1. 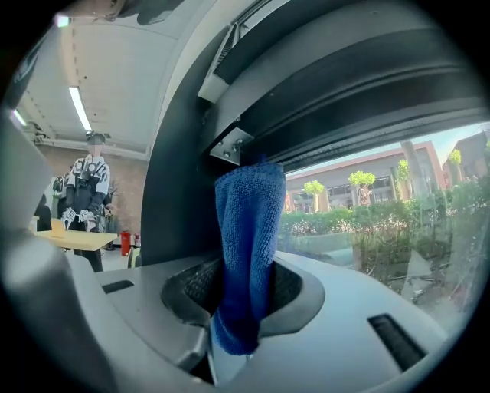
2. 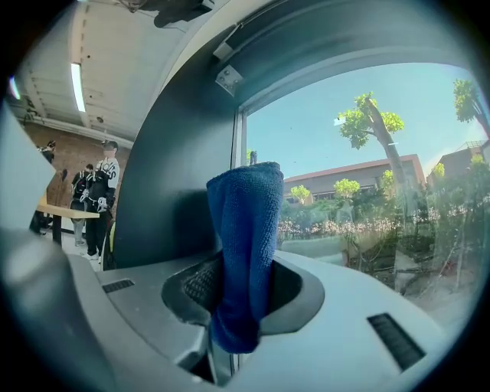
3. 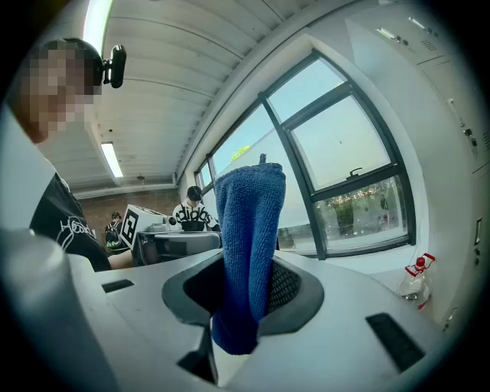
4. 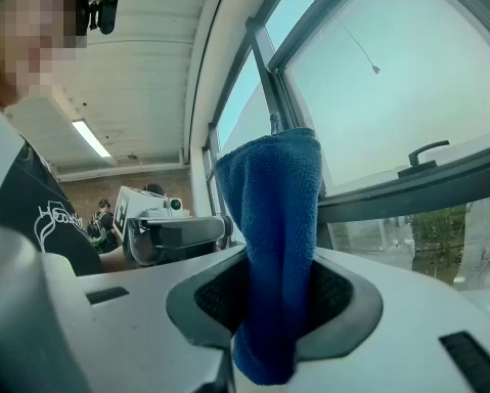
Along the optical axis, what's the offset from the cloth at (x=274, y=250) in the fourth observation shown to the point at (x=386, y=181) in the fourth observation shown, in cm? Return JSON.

{"value_cm": 28.4}

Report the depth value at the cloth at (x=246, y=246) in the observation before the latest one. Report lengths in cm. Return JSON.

{"value_cm": 7.9}

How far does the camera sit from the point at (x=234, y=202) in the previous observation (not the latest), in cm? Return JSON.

{"value_cm": 8.4}

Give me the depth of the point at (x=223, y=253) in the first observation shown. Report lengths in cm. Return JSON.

{"value_cm": 8.2}

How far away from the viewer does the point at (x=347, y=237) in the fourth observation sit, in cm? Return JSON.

{"value_cm": 62.2}

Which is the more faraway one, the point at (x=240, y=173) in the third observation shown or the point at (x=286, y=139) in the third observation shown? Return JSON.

{"value": "point at (x=286, y=139) in the third observation shown"}

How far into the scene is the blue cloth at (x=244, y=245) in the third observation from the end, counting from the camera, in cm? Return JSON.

{"value_cm": 7.6}

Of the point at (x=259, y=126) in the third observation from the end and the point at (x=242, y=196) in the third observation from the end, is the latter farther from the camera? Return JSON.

{"value": false}

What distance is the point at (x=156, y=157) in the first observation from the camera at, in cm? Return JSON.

{"value_cm": 8.8}

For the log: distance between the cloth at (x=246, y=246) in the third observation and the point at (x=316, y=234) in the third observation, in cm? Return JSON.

{"value_cm": 126.9}

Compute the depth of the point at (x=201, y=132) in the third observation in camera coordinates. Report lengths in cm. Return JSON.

{"value_cm": 196.7}

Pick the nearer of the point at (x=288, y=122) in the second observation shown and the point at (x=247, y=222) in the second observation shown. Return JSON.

{"value": "point at (x=247, y=222) in the second observation shown"}

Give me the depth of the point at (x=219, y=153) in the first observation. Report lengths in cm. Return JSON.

{"value_cm": 13.0}

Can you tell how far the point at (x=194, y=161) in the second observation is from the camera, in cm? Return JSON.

{"value_cm": 11.6}

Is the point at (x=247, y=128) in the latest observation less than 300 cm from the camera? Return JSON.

{"value": true}

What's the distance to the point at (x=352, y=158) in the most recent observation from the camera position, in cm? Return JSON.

{"value_cm": 47.6}

